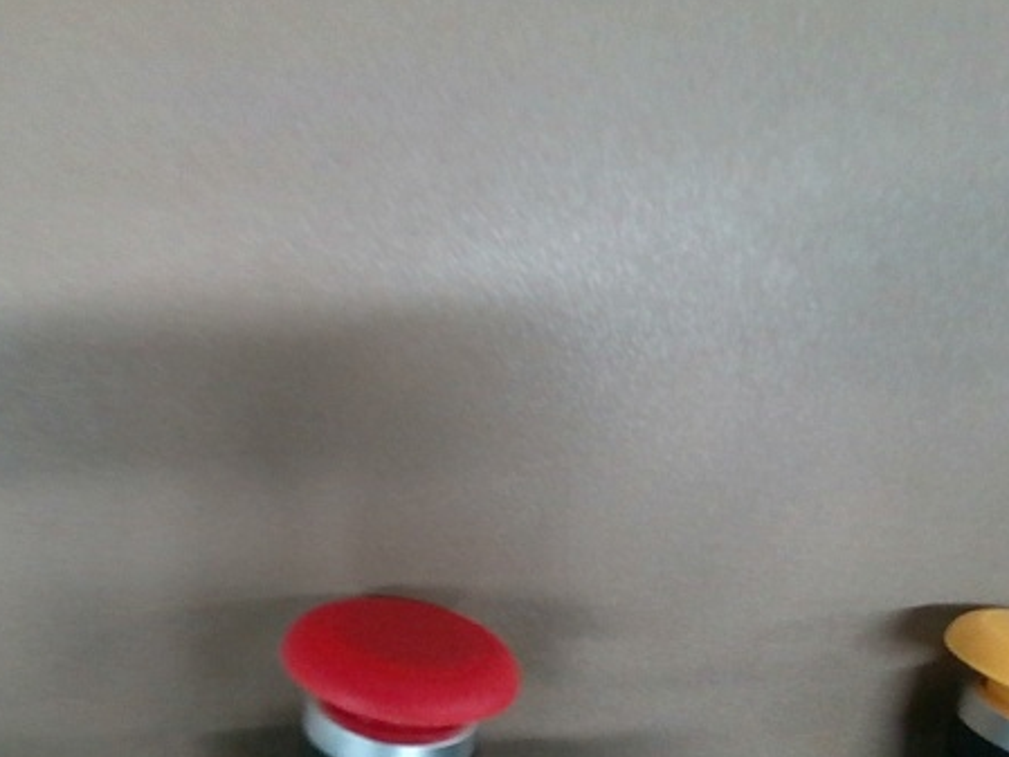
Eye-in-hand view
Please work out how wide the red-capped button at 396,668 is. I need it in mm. Somewhere near 37 mm.
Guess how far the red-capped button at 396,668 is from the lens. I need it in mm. Roughly 136 mm from the viewpoint.
